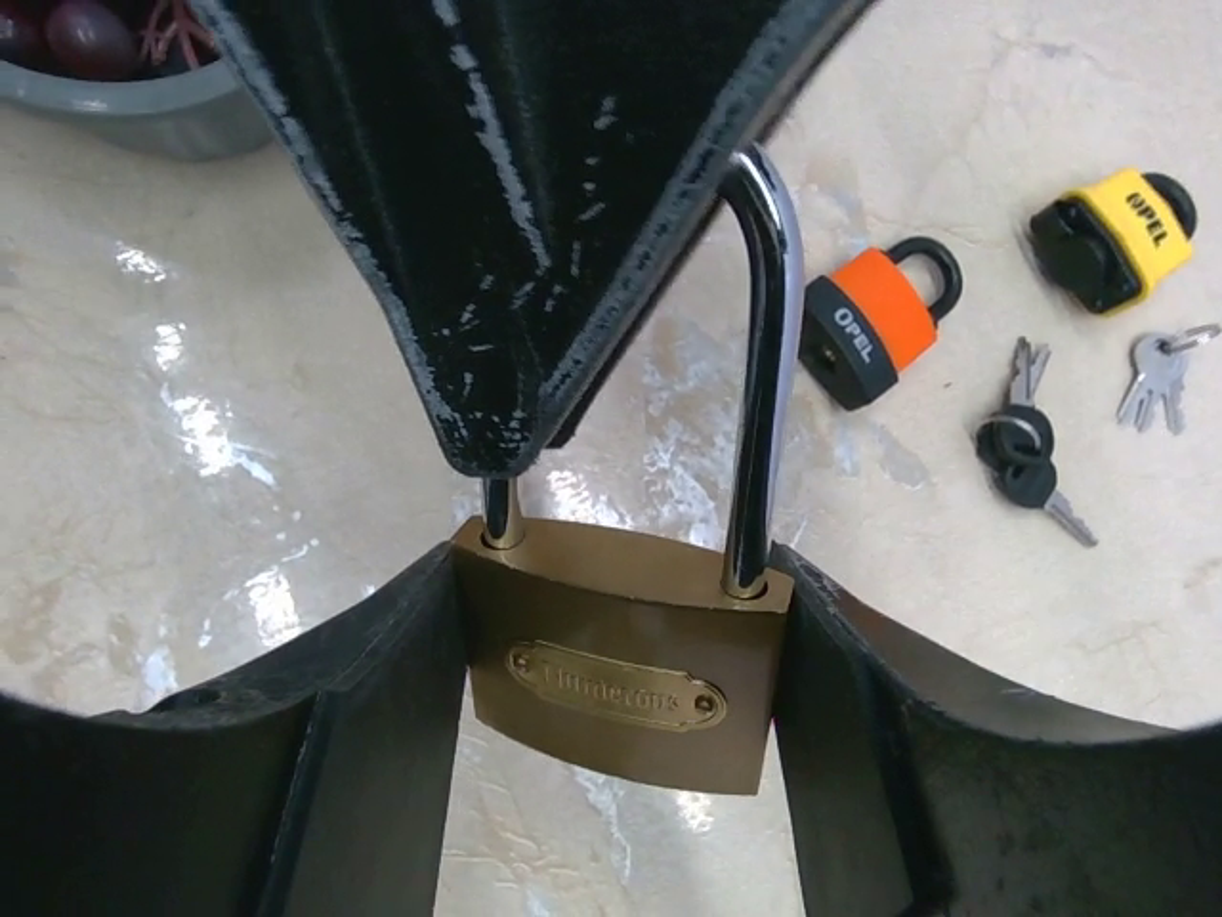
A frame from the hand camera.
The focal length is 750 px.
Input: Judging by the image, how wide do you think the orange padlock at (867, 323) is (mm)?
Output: 41
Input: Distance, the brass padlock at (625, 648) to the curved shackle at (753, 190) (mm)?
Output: 72
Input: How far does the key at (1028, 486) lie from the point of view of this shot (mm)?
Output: 278
